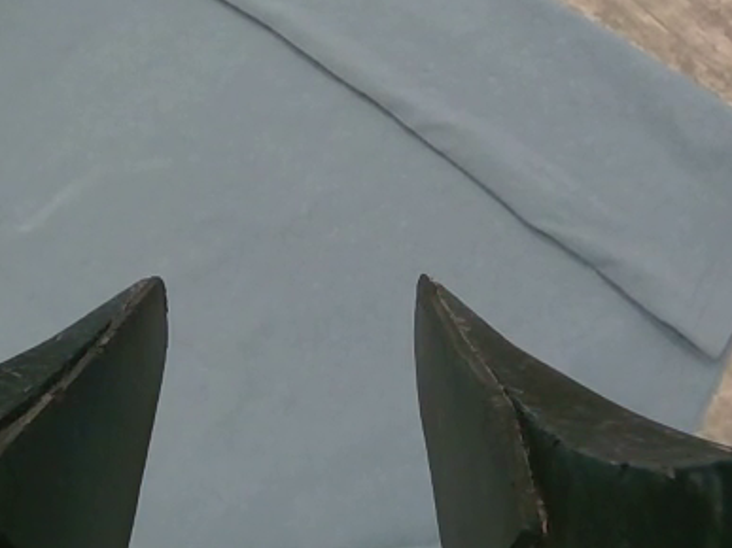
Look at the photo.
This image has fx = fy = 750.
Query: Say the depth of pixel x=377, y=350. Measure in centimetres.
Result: 36.5
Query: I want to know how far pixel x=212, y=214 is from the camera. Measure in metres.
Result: 0.372
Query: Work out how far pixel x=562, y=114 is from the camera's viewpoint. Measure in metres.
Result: 0.391
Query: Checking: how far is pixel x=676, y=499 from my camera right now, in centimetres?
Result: 4.8
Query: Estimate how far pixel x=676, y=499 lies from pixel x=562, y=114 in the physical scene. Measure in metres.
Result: 0.367
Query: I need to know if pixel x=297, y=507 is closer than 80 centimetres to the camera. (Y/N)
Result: Y
